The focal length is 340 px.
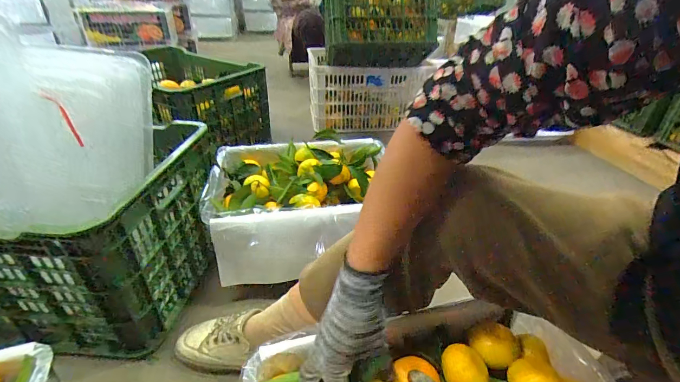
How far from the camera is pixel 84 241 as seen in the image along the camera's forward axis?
18.32 inches

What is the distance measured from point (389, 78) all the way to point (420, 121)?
101.6cm

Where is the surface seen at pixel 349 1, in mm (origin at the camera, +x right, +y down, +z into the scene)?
(29, -565, 1010)

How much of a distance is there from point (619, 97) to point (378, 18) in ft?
3.055

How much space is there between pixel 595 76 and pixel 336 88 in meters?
1.113

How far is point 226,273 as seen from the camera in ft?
2.157

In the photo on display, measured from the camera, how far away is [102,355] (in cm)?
59.3

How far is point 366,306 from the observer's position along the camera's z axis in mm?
345

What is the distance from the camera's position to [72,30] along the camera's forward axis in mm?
1765

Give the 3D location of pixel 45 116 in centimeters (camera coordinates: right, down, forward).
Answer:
(-47.9, -12.3, 58.4)

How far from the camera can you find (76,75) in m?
0.589

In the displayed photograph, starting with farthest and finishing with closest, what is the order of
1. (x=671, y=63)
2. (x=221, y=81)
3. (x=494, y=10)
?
(x=494, y=10) → (x=221, y=81) → (x=671, y=63)

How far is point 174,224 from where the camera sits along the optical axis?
0.632 metres

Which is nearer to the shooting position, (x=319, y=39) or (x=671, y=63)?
(x=671, y=63)

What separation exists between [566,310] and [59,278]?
2.198 feet

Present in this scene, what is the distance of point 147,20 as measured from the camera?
1573 millimetres

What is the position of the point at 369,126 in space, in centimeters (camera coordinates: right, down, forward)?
(11.8, -25.5, 134.3)

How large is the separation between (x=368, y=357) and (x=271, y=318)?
0.218 m

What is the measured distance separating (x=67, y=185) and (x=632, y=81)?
0.767m

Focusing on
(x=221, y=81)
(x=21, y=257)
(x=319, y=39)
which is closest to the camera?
(x=21, y=257)

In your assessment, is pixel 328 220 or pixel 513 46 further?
pixel 328 220

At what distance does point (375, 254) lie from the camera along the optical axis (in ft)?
1.128

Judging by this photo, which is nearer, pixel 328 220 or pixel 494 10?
pixel 328 220
